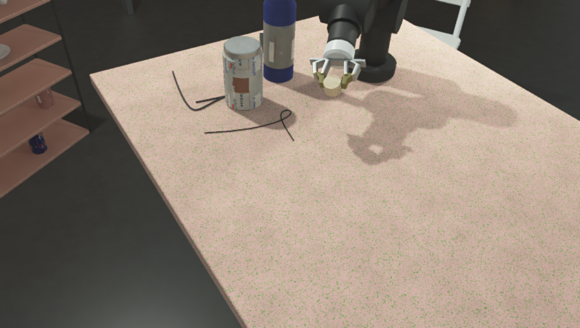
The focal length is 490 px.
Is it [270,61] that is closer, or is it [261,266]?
[261,266]

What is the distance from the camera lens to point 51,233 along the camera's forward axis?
195.6cm

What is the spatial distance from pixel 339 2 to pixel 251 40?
20.5cm

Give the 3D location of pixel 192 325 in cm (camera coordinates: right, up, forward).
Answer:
(-33.1, -54.9, 168.1)

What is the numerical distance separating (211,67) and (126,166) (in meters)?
1.16

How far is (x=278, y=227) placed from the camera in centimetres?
87.4

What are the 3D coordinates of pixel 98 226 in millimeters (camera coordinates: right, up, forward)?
(-772, -252, 1991)

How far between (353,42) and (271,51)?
23.6 cm

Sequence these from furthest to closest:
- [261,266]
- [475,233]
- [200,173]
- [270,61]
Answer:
[270,61]
[200,173]
[475,233]
[261,266]

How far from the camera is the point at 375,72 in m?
1.22

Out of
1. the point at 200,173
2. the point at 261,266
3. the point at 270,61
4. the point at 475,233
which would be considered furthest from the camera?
the point at 270,61

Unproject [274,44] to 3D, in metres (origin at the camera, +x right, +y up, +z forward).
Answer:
(-0.036, 0.279, 1.158)

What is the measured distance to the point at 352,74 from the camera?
976mm

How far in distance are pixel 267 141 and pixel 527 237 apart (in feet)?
1.75

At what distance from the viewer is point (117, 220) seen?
201.9 centimetres

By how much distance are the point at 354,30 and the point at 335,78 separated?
12.7cm

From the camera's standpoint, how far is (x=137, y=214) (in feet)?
6.72

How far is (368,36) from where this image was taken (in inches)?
46.94

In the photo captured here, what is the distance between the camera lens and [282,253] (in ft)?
2.73

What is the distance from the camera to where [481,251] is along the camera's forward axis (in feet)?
2.79

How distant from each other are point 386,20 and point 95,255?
4.582 feet

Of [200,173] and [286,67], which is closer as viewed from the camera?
[200,173]
